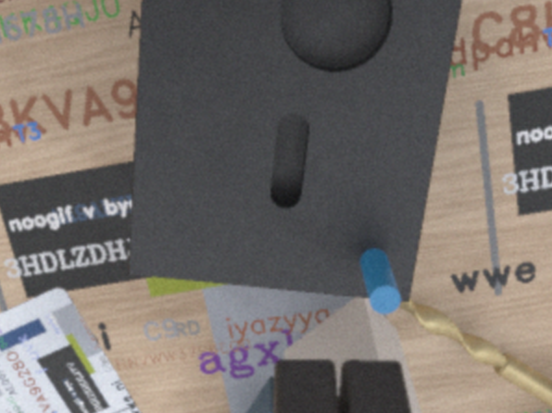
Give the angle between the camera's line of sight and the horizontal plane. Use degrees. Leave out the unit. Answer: 72
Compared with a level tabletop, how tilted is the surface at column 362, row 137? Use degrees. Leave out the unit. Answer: 0
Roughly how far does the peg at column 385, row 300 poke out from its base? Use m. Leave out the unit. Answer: 0.02
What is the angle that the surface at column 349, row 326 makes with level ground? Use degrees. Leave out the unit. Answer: 90
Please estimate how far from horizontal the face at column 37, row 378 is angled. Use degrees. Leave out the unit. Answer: 0
